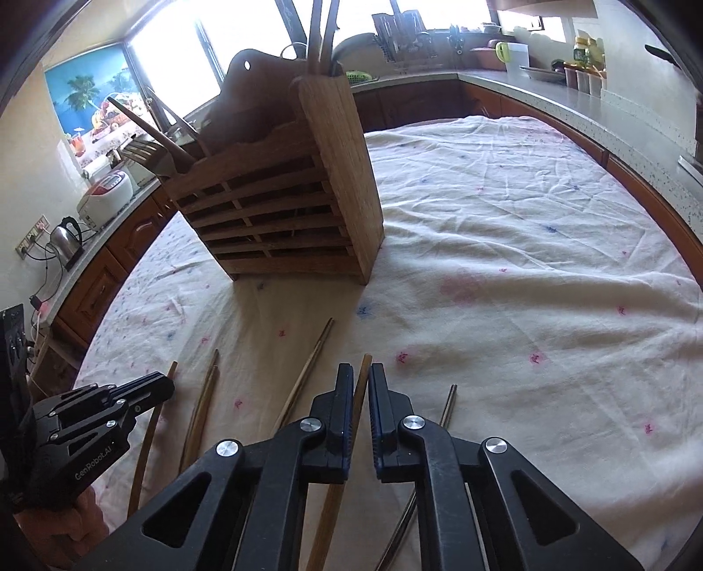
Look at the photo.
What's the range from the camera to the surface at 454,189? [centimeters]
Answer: about 23.7cm
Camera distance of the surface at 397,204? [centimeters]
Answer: about 24.4cm
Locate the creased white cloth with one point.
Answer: 505,246
